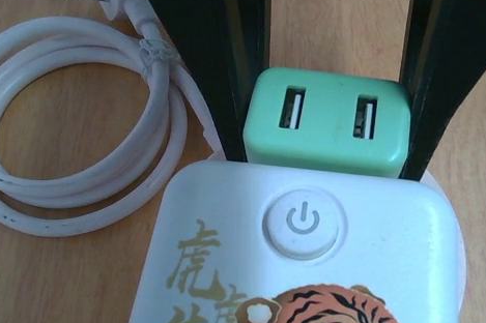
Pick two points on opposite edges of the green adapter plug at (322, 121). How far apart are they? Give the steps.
Actual span ≈ 3.9 cm
Edges: (247, 113), (408, 130)
Span in the image = sqrt((408 - 247)^2 + (130 - 113)^2) = 162 px
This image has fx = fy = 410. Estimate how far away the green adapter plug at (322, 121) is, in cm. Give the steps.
Distance = focal length * actual span / span in the image = 410 * 3.9 / 162 = 9.9 cm
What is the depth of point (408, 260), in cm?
6.9
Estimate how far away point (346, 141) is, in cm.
9.4
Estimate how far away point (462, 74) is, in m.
0.09
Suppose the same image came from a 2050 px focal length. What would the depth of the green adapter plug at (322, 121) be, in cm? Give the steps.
Distance = focal length * actual span / span in the image = 2050 * 3.9 / 162 = 49.4 cm
